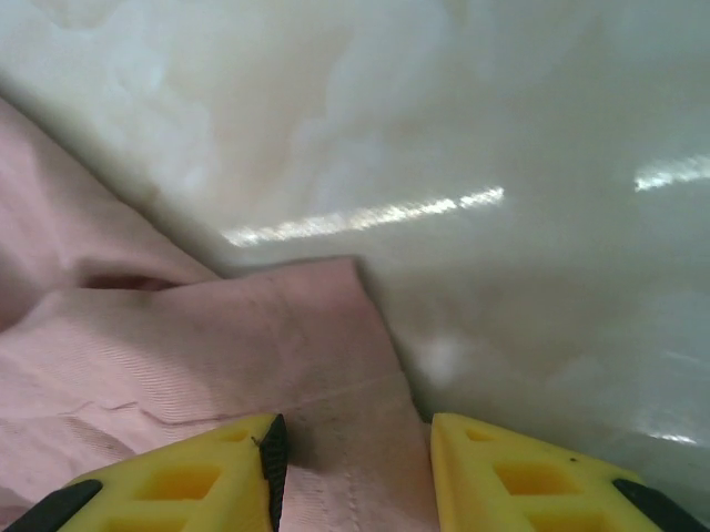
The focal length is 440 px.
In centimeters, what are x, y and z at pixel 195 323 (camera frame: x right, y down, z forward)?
(-3.8, 1.2, 10.3)

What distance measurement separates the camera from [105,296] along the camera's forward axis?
0.105 meters

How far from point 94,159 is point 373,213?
0.278 ft

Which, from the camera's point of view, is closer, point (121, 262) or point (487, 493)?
point (487, 493)

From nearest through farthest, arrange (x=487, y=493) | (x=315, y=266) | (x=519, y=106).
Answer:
(x=487, y=493) → (x=519, y=106) → (x=315, y=266)

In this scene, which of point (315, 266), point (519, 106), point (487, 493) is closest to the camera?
point (487, 493)

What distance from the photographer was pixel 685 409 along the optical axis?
0.272 feet

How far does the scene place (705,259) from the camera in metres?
0.076

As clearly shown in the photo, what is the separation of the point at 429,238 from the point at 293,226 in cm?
3.3

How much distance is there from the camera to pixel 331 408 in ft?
0.318

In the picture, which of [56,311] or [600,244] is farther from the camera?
[56,311]

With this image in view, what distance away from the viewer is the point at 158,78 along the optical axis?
0.356ft

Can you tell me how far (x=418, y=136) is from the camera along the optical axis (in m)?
0.089

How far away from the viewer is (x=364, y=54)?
0.088m

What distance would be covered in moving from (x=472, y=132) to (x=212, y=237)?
0.229 feet

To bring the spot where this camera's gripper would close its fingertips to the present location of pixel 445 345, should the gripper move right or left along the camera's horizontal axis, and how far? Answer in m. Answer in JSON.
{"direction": "right", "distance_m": 0.020}

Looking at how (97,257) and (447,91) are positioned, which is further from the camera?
(97,257)

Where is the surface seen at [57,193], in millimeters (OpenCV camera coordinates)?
(-81, -21, 117)

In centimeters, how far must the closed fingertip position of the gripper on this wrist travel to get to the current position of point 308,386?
1.5

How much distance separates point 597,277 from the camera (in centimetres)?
8.3

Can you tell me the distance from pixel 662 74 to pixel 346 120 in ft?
0.187

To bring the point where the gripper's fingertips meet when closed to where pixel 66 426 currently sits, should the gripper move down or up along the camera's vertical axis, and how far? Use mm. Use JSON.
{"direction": "down", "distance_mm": 22}

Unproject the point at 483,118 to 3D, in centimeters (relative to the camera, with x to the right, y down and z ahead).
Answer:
(2.4, -2.9, 8.3)

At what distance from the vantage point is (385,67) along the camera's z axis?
0.087m

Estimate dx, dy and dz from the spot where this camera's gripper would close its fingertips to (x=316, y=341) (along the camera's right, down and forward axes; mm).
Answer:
(-9, -19, 6)

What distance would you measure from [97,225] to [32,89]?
0.161ft

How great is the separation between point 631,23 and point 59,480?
23.5 centimetres
